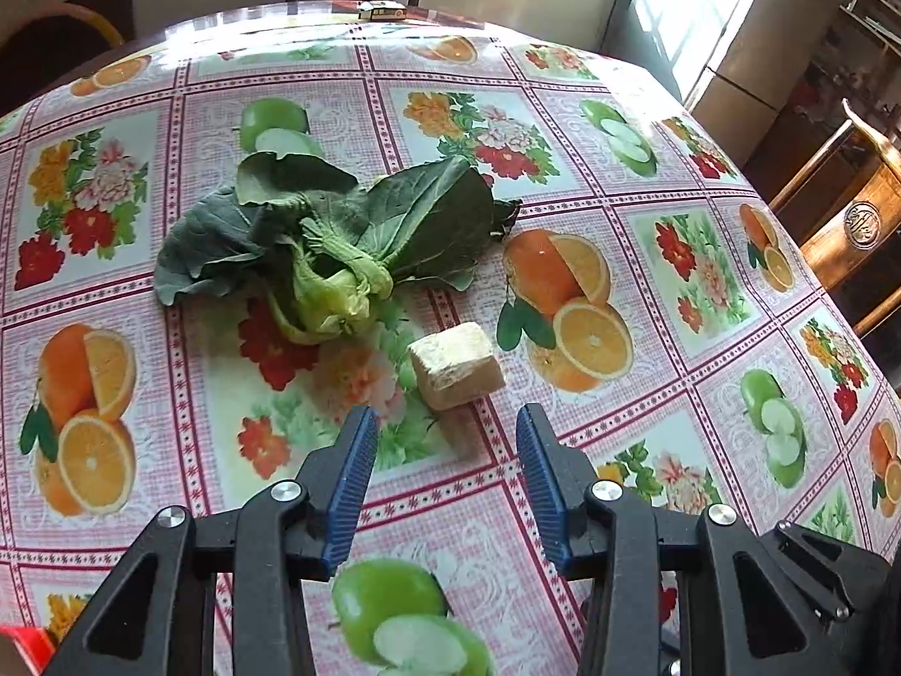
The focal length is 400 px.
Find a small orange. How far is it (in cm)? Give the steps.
Position in the image: (539, 276)
Endpoints: (517, 234), (558, 309)
Span in pixels = √((558 − 517)² + (309 − 234)²) = 85 px
Physical span ≈ 4.6 cm
Depth = focal length × physical span ÷ span in pixels = 400 × 4.6 ÷ 85 = 21.6 cm
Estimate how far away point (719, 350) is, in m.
0.215
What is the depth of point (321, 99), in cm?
21.2
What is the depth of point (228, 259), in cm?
14.7
